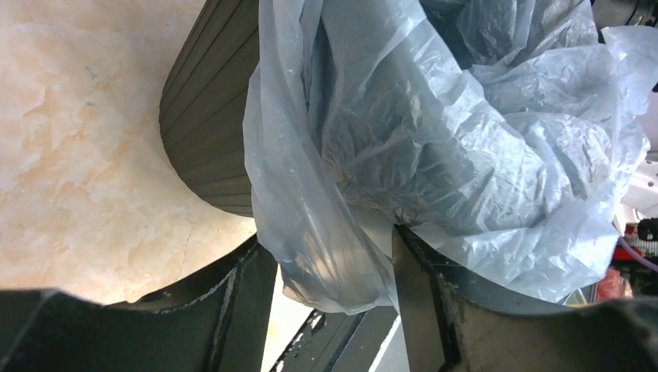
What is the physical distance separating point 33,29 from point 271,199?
26.7 centimetres

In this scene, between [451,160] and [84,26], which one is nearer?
[451,160]

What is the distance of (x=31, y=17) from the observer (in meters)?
0.247

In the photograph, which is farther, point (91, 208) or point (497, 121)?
point (91, 208)

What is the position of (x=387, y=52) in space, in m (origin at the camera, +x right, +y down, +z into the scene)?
(0.017, -0.042, 0.105)

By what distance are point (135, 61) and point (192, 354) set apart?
0.305 m

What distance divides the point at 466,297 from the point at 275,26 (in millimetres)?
96

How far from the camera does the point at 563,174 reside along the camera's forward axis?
13.4 centimetres

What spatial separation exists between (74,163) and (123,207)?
0.048 metres

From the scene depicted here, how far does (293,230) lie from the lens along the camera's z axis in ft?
0.403

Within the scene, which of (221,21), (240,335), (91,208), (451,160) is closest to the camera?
(240,335)

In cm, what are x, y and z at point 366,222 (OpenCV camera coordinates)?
(1.4, 1.6, 14.3)

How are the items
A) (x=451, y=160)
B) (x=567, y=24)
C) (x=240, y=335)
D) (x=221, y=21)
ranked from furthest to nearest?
(x=567, y=24), (x=221, y=21), (x=451, y=160), (x=240, y=335)

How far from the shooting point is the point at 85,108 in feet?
0.863

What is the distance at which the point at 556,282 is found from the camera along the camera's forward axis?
13.0 centimetres

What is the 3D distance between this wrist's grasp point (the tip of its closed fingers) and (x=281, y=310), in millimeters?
244

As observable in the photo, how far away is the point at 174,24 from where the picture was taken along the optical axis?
0.315 meters

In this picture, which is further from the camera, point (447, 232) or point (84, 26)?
point (84, 26)

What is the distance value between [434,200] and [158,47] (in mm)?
299

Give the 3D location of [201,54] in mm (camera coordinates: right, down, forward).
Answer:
(-78, -77, 195)

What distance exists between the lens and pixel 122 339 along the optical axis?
1.83 inches

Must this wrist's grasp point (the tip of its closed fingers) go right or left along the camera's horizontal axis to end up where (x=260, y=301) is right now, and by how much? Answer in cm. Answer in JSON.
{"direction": "left", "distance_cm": 2.5}

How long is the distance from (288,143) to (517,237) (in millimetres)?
91

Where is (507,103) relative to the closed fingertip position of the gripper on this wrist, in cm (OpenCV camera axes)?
(9.2, -6.3, 2.8)

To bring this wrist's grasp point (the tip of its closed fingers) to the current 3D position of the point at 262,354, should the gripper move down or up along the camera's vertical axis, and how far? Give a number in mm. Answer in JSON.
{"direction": "down", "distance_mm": 40}

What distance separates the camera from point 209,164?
0.240 m

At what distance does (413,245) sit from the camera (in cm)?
11.4
